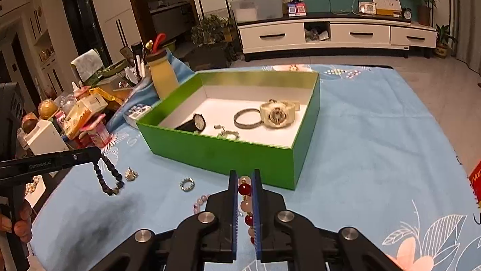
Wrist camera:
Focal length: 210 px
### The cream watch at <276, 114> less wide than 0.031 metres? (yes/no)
no

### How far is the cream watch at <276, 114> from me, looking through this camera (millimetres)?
350 millimetres

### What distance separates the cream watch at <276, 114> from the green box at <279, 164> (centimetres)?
13.4 centimetres

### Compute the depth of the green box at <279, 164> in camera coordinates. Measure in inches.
9.1 inches

